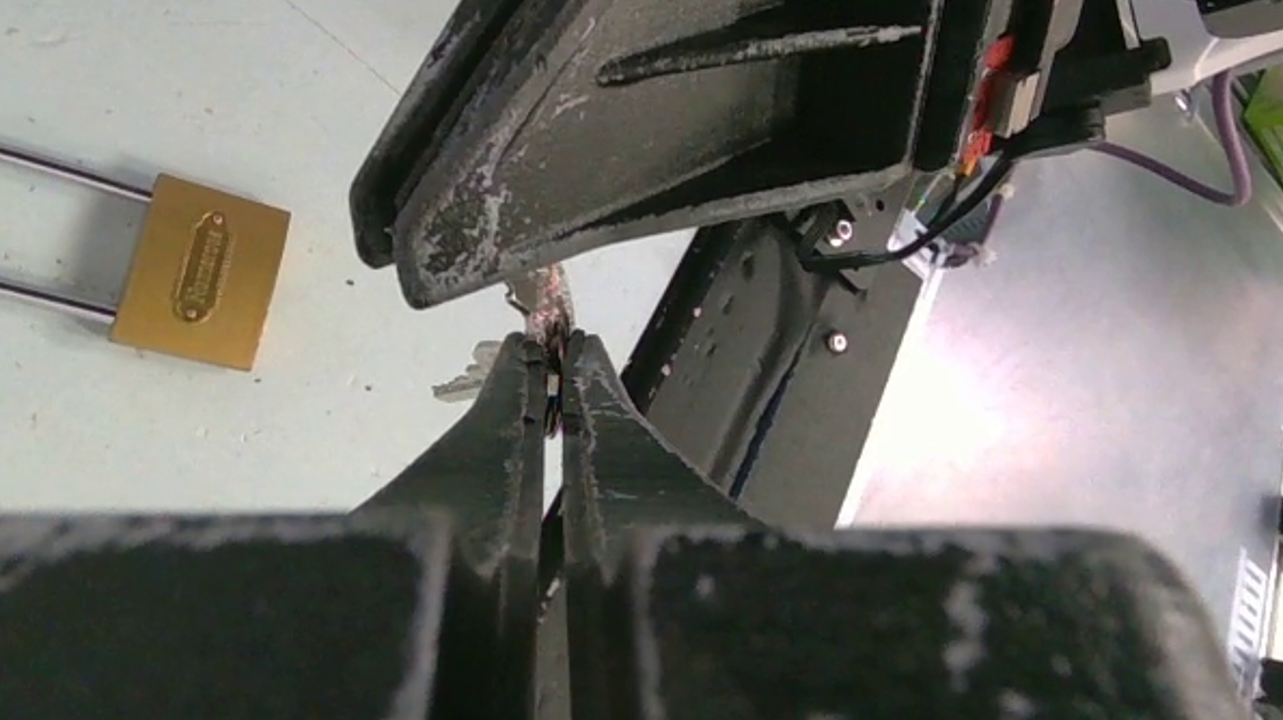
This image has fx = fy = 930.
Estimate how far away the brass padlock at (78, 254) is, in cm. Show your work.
True span ≈ 4.4 cm
Opposite edges: (65, 309), (98, 175)
Apparent span = √((98 − 65)² + (309 − 175)²) = 138 px
Distance from the camera = focal length × true span ÷ apparent span = 930 × 4.4 ÷ 138 = 29.7 cm
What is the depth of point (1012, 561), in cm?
3.3
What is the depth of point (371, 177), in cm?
11.5
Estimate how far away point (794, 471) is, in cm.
42.5
